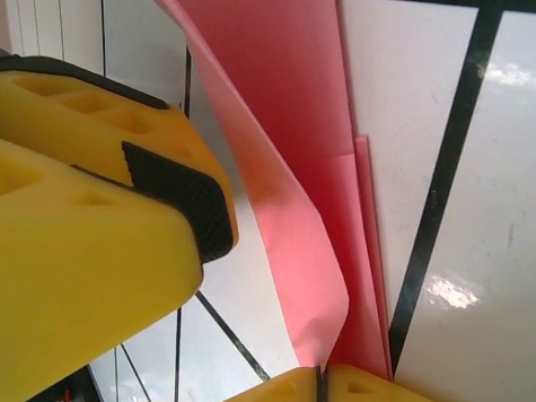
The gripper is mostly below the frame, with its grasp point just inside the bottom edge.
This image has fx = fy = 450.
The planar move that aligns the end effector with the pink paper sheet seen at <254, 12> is 0.014 m left and 0.071 m up.
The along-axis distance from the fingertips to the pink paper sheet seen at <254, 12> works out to 0.032 m.
